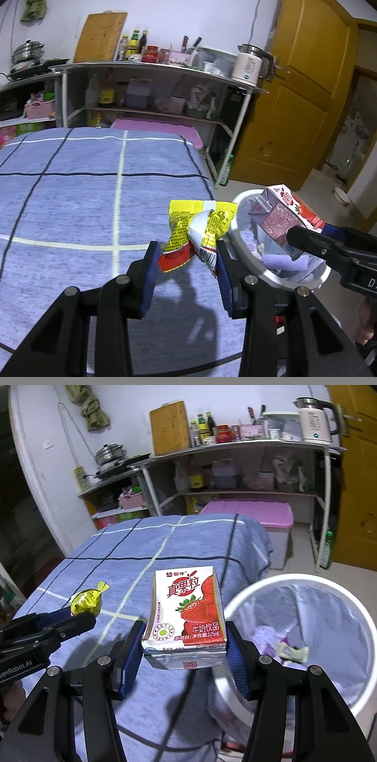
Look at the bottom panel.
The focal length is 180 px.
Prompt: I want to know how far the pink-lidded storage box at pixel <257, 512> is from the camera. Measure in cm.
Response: 89.9

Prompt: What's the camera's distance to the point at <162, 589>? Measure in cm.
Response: 13.1

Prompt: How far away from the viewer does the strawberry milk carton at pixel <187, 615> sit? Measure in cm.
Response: 11.3

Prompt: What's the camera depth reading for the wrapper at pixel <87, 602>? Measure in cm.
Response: 14.8

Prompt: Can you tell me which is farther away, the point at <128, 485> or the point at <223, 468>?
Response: point at <128, 485>

